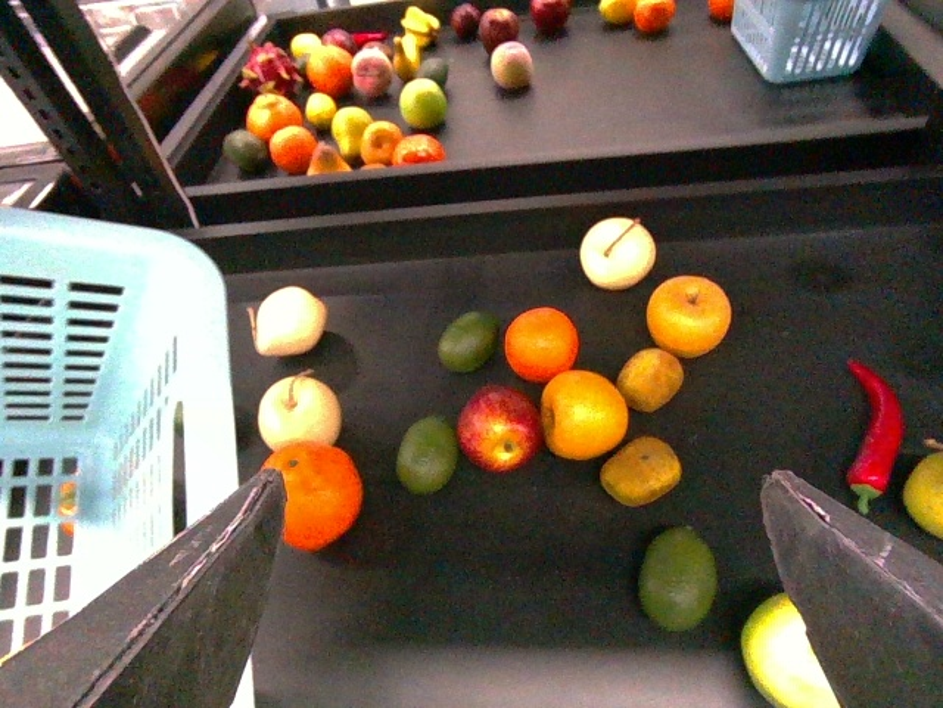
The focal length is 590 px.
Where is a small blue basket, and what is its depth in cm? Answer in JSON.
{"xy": [803, 37], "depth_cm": 102.2}
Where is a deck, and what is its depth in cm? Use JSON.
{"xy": [517, 620], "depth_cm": 50.2}
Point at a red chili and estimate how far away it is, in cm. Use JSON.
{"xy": [881, 428], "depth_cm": 55.7}
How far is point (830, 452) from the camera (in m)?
0.571
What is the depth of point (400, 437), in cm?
64.7
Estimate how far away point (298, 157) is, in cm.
104.2
